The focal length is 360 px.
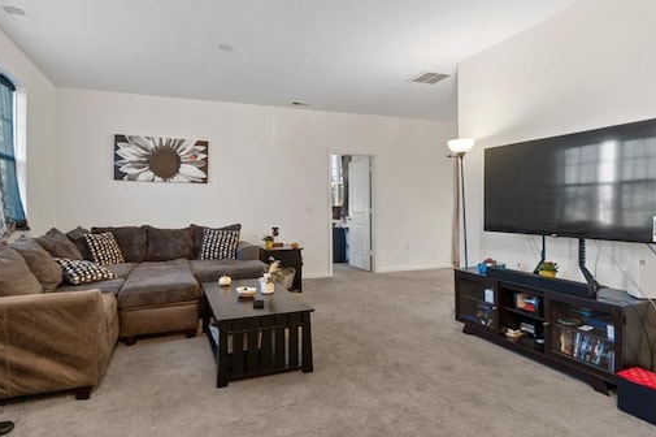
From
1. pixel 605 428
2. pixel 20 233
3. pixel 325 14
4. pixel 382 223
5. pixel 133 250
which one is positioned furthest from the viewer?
pixel 382 223

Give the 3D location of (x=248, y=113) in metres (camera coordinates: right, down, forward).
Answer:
(-1.17, -1.53, 5.25)

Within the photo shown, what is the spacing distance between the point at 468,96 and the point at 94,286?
13.0 feet

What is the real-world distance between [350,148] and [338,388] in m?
4.26

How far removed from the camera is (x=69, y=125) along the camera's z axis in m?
4.37

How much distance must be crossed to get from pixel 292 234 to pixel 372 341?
109 inches

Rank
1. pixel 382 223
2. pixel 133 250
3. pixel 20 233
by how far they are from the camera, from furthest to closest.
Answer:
pixel 382 223
pixel 133 250
pixel 20 233

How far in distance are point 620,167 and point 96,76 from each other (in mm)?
4872

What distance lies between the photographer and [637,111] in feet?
8.30

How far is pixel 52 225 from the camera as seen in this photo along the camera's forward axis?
13.9ft

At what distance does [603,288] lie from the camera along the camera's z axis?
102 inches

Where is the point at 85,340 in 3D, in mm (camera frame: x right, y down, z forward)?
(-1413, 705, 2036)

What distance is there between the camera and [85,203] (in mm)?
4451

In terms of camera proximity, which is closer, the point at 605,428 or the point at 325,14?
the point at 605,428

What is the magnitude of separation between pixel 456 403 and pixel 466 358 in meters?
0.72

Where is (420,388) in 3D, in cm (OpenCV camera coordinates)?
(56, 104, 230)

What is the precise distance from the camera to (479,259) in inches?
148

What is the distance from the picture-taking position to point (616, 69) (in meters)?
2.63

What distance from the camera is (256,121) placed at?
5.30 m

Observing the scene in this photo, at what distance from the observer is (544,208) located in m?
2.84

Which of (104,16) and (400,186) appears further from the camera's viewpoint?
(400,186)

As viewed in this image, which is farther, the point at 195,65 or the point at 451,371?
the point at 195,65

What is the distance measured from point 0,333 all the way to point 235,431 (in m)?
1.38
